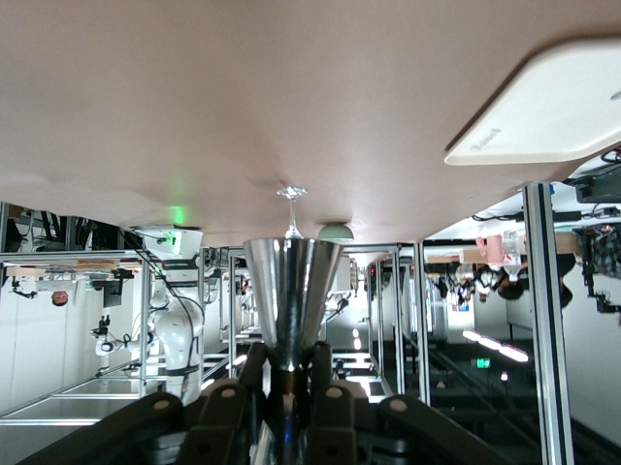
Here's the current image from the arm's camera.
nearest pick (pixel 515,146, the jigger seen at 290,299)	The jigger seen at 290,299.
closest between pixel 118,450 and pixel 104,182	Pixel 118,450.
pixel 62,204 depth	907 millimeters.
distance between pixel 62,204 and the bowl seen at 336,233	792 millimeters.
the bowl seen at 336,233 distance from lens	1294 millimeters.
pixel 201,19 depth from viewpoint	279 millimeters.
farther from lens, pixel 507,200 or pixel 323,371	Pixel 507,200.
